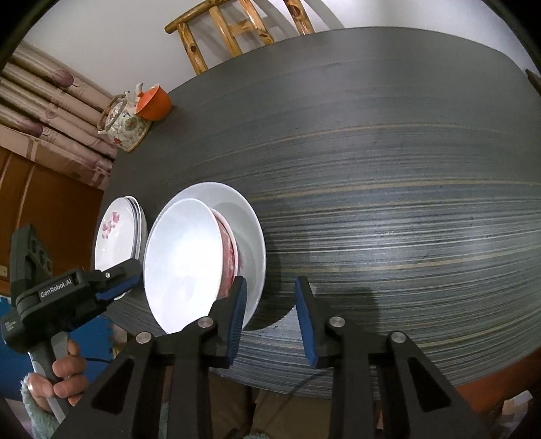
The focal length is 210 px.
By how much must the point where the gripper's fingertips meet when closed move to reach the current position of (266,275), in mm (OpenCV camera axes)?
(-4, 10, 74)

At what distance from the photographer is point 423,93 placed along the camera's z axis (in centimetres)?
17.3

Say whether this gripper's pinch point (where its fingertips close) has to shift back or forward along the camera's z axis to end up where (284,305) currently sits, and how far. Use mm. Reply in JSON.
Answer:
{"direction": "forward", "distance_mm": 59}

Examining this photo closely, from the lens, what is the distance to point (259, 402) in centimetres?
21.5

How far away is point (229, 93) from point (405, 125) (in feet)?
0.977

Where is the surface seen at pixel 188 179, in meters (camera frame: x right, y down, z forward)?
(-0.122, -0.075, 0.290)

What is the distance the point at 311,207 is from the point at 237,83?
296 mm

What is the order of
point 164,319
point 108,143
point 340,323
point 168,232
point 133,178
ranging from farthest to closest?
point 108,143
point 133,178
point 168,232
point 164,319
point 340,323

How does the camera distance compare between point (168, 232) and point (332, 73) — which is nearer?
point (168, 232)

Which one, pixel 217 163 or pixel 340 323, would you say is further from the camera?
pixel 217 163

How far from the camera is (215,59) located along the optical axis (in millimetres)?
530

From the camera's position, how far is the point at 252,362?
0.184 meters

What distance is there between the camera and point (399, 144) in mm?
178

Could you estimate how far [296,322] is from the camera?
18.0 cm

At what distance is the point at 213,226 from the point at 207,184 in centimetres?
5.4

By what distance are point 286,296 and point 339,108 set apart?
0.228 metres

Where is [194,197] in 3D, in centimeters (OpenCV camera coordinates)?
(-7.5, -3.2, 19.8)

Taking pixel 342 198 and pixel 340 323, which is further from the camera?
pixel 342 198

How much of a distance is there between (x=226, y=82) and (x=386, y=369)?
0.462 metres

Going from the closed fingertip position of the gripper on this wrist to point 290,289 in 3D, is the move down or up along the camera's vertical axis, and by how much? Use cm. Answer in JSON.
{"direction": "down", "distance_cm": 2.1}

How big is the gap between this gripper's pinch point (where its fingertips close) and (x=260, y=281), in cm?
1.8

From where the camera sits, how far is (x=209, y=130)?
30.4 cm

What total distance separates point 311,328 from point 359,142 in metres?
0.198

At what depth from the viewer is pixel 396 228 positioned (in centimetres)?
16.4

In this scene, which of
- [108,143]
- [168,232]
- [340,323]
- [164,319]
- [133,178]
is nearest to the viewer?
[340,323]

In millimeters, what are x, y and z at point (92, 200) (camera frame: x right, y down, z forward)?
(-898, -143, 766)

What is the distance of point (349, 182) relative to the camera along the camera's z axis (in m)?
0.192
